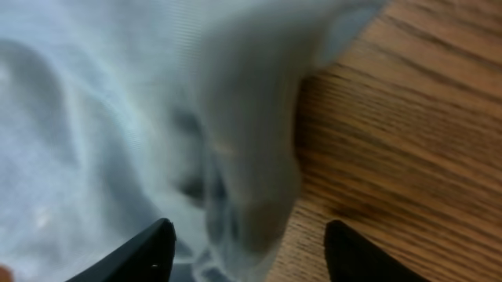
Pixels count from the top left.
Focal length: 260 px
If the end effector travels 0.51 in straight along where it's pointed, does it stop short of the cloth at <149, 83>? Write 1 for yes and 0 for no. Answer: 1
how far should the hand go to the side and up or down to be in front of the cloth at <149, 83>
Answer in a sentence. Answer: Jog 1.6 in to the left and 1.9 in up.
